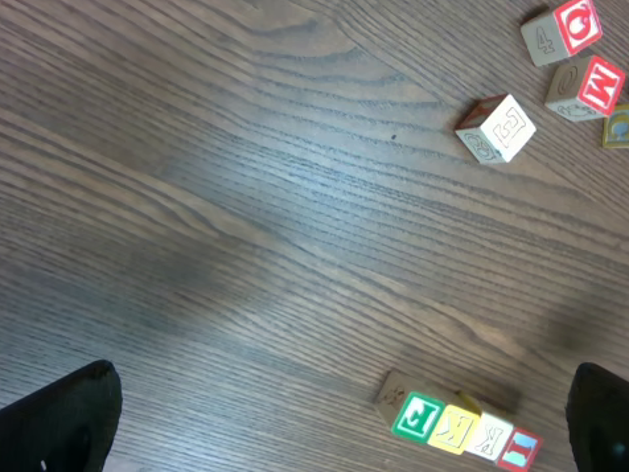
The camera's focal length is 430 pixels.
Operator: In a horizontally flipped copy of this photo, which side would the green block at (x=423, y=407) be on compared with the pale block at (x=584, y=89), right or left?
Robot: right
Operator: Exchanging the pale block at (x=584, y=89) with the green block at (x=423, y=407), does the pale block at (x=584, y=89) travel toward the image's right or left side?
Robot: left
Operator: Would telling the robot to swing its gripper rightward in the camera frame send it away from it or toward it, with respect to the whitish block at (x=497, y=128)?
Robot: toward it
Operator: Trimming the picture strip by strip from its top, does the yellow block at (x=456, y=427) survive longer than the pale block at (x=584, y=89)?
Robot: yes
Operator: Should a hand pushing the whitish block at (x=497, y=128) toward the gripper rest on its right side, camera's view?
Robot: yes
Operator: If the items were listed from top to bottom as they appear in the image, would the whitish block at (x=497, y=128) come before the green block at (x=423, y=407)?
Robot: yes
